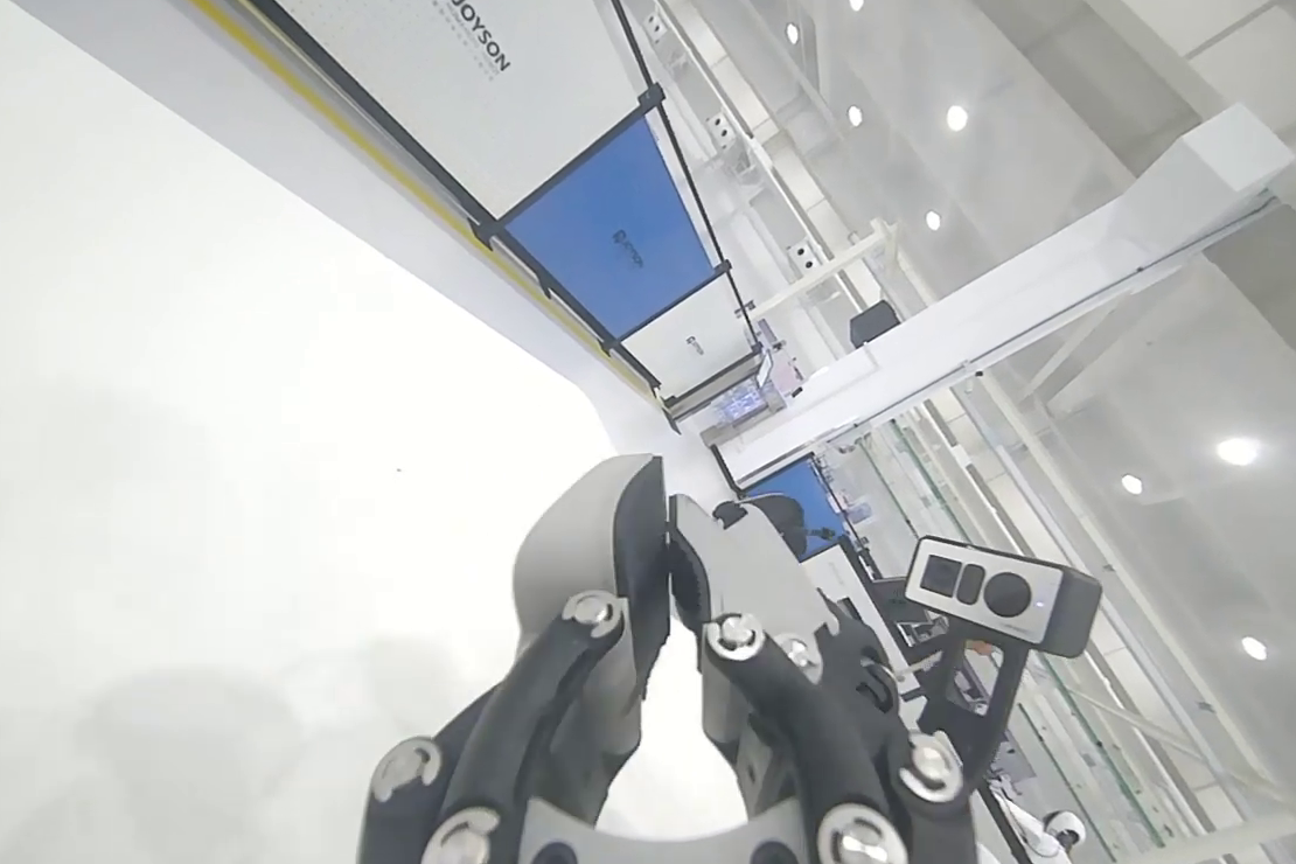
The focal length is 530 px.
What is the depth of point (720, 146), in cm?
449.8
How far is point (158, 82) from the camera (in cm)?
105.3
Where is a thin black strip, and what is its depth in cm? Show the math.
Pixel: (650, 99)
Edges: (503, 226), (661, 89)
Span in the image = √((661 - 503)² + (226 - 89)²) = 209 px
Real span ≈ 78.7 cm
Distance from the camera = focal length · real span / span in the image = 530 · 78.7 / 209 = 199.6 cm
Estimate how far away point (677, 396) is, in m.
3.645
